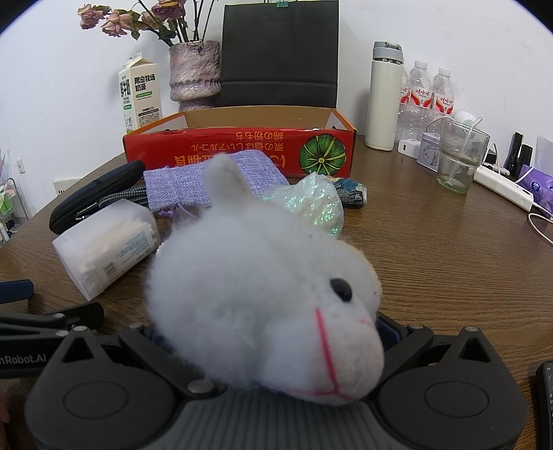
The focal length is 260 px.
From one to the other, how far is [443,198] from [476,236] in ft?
0.309

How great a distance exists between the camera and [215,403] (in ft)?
0.164

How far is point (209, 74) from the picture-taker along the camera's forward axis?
18.44 inches

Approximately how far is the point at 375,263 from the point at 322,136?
0.557 ft

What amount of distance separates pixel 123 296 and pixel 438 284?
246 mm

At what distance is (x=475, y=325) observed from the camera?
5.63 inches

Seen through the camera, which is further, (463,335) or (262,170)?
(262,170)

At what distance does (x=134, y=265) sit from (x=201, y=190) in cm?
8.7

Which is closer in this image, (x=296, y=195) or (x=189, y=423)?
(x=189, y=423)

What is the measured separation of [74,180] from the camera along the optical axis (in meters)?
0.829

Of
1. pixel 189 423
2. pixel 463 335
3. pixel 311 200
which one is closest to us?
pixel 189 423

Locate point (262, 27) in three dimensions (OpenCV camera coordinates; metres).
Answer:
(-0.033, -0.458, 0.386)

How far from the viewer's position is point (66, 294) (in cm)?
16.2

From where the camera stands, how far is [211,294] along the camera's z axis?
60 mm

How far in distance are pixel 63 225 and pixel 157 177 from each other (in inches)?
4.60

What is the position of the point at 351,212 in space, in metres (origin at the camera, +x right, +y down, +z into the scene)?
(0.077, -0.038, 0.262)

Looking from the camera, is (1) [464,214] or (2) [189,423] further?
(1) [464,214]

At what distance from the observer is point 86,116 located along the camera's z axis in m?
0.651

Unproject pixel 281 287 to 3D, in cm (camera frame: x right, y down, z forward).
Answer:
(0.1, 0.9, 5.8)

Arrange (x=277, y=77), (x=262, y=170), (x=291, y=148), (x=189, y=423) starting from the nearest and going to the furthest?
(x=189, y=423)
(x=262, y=170)
(x=291, y=148)
(x=277, y=77)

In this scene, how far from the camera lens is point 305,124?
475mm

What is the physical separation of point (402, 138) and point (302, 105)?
0.263 meters

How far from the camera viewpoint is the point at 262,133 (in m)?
0.287
